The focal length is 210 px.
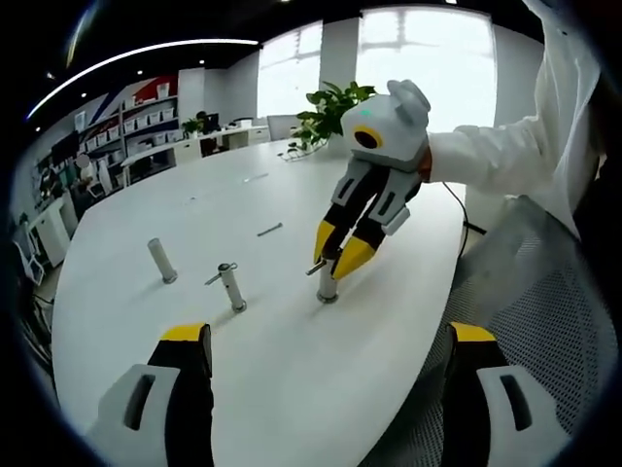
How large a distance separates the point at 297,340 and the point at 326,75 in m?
3.265

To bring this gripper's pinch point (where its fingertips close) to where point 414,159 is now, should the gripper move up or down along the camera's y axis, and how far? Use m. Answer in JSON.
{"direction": "up", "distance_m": 0.131}

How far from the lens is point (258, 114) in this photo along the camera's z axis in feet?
12.007

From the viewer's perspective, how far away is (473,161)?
182 millimetres

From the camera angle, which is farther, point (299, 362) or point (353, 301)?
point (353, 301)

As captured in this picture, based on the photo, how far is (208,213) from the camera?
1.301 ft

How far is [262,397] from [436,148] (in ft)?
0.989

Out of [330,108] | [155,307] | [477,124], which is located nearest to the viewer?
[155,307]

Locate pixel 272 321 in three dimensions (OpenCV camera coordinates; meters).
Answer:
(-0.056, 0.090, 0.205)

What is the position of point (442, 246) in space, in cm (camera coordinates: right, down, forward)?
(21.8, 1.6, 33.6)

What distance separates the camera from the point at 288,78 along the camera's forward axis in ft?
9.276

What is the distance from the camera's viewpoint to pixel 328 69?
7.391ft

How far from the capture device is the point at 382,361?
0.559 feet

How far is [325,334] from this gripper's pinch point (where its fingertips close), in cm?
9.1

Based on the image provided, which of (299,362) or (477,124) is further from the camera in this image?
(477,124)

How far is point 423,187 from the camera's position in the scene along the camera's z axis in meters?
0.618

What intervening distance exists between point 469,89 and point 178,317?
2.739 m

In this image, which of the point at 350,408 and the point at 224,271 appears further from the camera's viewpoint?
the point at 224,271

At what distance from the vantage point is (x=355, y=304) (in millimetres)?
231

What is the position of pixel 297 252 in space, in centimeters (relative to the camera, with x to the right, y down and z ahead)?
(-4.0, 2.2, 30.6)

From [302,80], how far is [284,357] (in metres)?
3.736

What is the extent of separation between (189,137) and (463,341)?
3654 mm

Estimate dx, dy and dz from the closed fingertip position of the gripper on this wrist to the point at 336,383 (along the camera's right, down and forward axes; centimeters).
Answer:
(0.7, 7.2, 3.6)

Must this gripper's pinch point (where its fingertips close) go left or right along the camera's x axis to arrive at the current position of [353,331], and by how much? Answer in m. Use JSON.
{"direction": "right", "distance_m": 0.027}

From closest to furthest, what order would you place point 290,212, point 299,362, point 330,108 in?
point 299,362
point 290,212
point 330,108

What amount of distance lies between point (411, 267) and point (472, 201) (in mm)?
2289

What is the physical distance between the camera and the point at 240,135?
9.729ft
